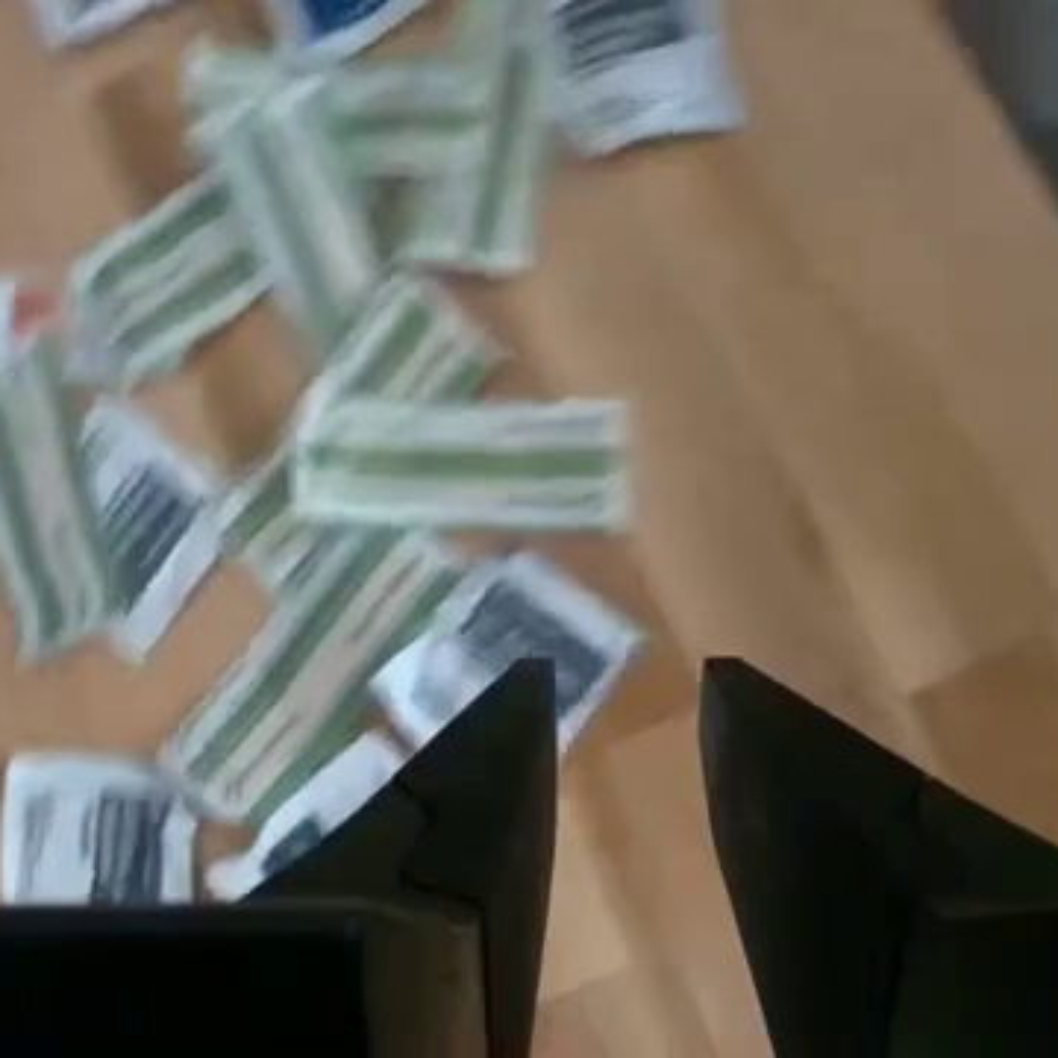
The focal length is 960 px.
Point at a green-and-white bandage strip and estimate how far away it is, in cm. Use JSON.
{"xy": [274, 721], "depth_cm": 24.3}
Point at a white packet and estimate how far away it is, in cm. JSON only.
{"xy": [98, 821], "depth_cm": 24.4}
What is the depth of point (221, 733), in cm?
24.4
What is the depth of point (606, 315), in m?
0.250
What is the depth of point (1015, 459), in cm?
23.6
